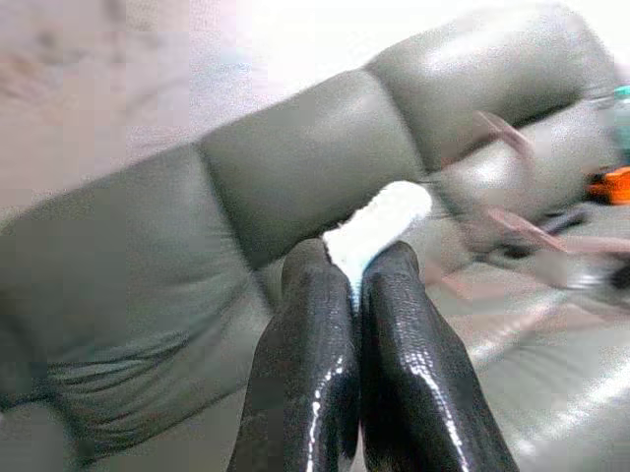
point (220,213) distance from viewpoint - 0.997 meters.
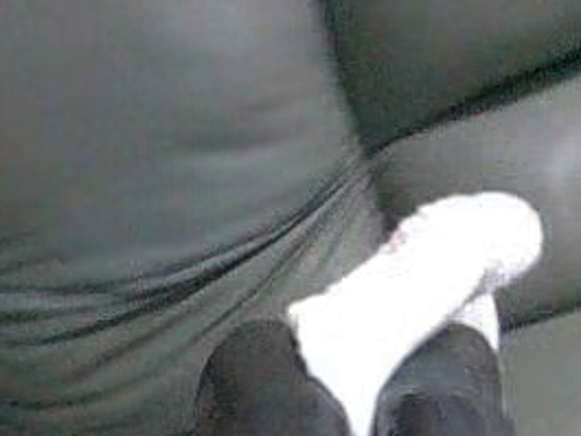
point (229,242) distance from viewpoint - 0.939 meters.
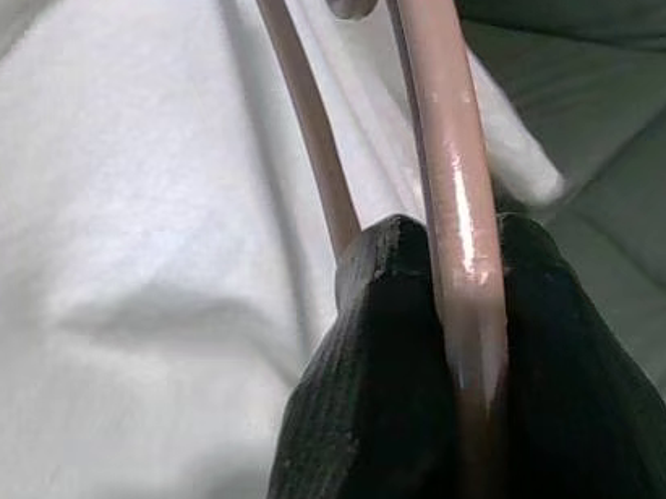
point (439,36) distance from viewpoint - 0.067 meters.
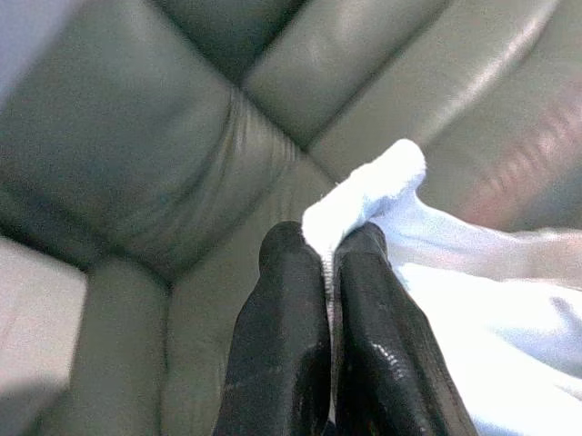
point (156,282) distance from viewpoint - 0.970 meters.
